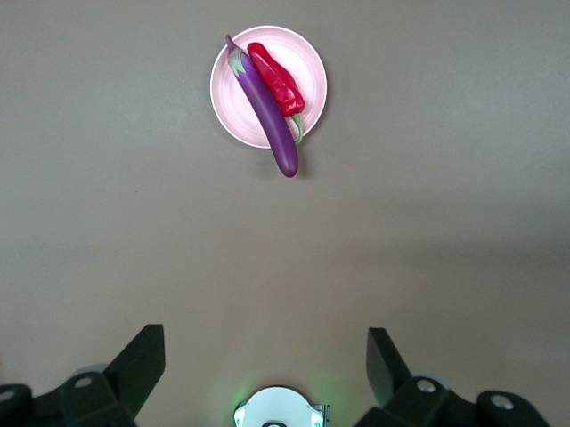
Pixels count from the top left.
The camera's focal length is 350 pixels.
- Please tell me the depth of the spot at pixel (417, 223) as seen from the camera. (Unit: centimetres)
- approx. 64 centimetres
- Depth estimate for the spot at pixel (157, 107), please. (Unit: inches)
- approx. 25 inches
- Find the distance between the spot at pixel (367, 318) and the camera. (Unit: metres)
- approx. 0.68 metres
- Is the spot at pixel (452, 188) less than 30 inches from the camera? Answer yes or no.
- yes
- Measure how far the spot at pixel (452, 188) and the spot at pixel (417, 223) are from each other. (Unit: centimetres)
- approx. 9 centimetres
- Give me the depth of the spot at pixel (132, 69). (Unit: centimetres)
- approx. 61 centimetres
